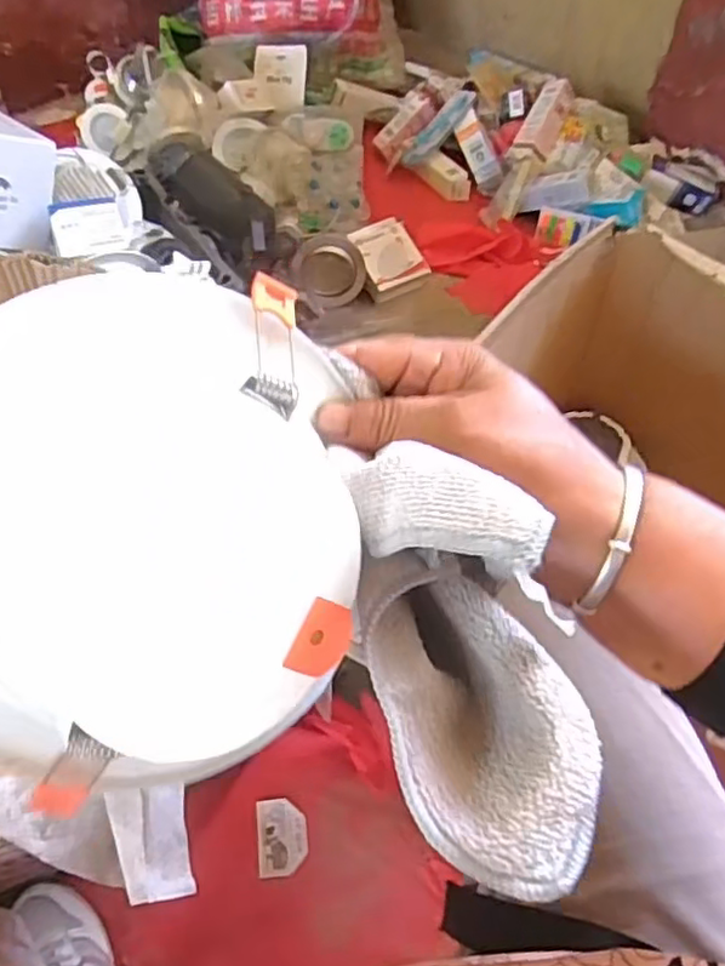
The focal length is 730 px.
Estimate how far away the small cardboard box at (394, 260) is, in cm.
137.1
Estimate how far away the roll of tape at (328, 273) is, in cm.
131.9
